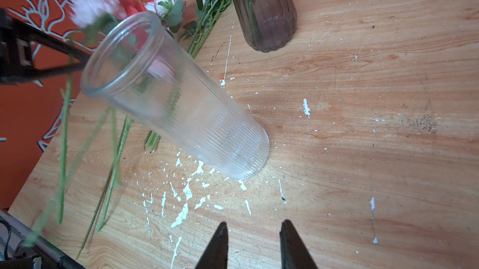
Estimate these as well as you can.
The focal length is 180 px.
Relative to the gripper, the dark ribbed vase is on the right.
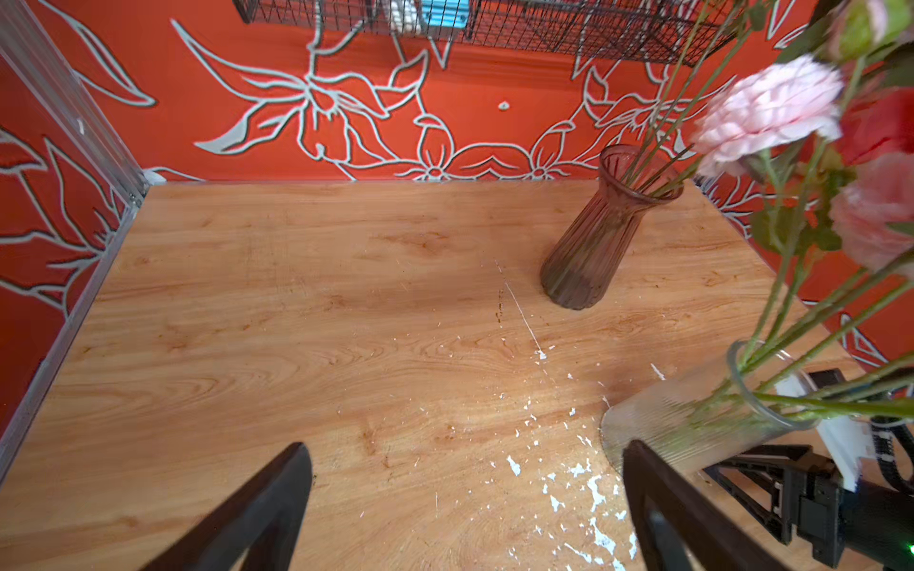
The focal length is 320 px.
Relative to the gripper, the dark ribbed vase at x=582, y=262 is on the right.
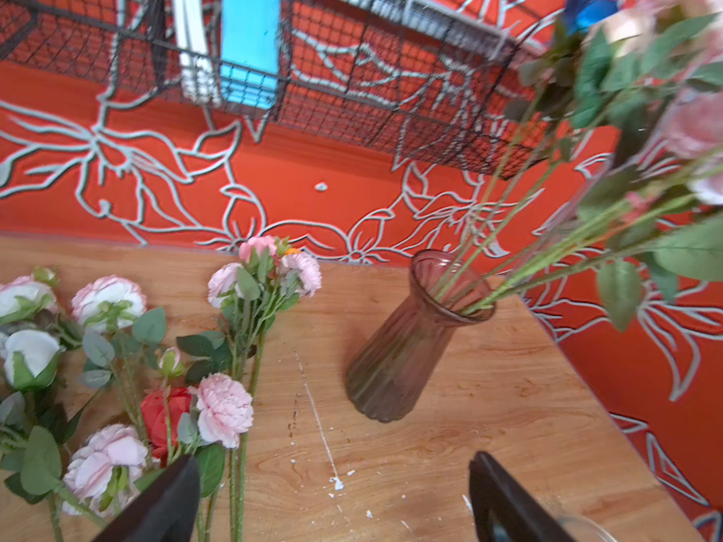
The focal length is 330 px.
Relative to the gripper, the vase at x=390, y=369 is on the right.
